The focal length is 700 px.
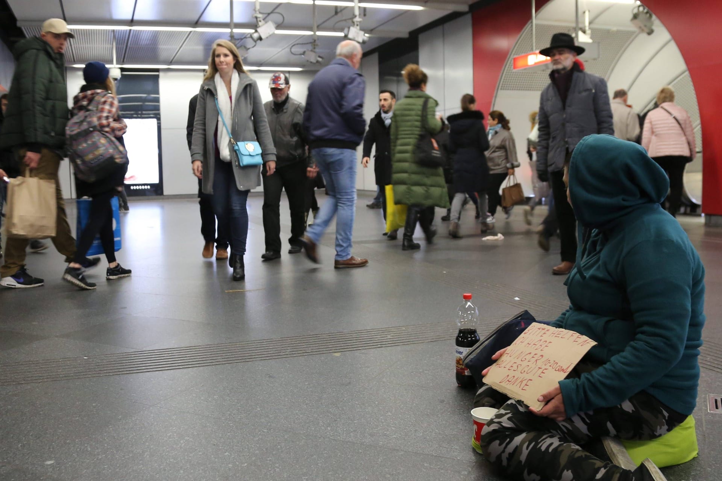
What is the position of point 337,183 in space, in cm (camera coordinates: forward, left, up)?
(631, 21, 52)

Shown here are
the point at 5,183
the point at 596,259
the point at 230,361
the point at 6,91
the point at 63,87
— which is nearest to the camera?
the point at 596,259

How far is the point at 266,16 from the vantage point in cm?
1579

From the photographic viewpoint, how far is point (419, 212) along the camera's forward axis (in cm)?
789

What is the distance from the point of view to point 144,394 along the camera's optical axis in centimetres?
302

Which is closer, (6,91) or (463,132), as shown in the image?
(6,91)

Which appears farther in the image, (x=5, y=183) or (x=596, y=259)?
(x=5, y=183)

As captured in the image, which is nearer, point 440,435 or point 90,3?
point 440,435

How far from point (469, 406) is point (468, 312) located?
914 millimetres

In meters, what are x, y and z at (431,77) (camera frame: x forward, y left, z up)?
(17.92, -1.83, 4.21)

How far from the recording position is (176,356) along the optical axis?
11.9 ft

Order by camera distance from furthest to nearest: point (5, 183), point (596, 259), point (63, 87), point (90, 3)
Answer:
1. point (90, 3)
2. point (5, 183)
3. point (63, 87)
4. point (596, 259)

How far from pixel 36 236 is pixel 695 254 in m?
4.88

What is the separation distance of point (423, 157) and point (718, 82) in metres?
5.06

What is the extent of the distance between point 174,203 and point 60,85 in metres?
14.7

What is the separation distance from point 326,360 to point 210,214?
3.98 meters

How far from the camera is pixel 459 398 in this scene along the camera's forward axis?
2.90 meters

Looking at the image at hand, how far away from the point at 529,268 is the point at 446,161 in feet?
8.48

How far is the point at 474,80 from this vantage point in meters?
16.0

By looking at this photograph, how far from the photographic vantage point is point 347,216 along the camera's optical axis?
21.0 feet

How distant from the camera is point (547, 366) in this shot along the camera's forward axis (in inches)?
84.3

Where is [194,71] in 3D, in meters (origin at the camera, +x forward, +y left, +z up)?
(23.34, 5.60, 5.68)

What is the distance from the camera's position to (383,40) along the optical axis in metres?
20.0
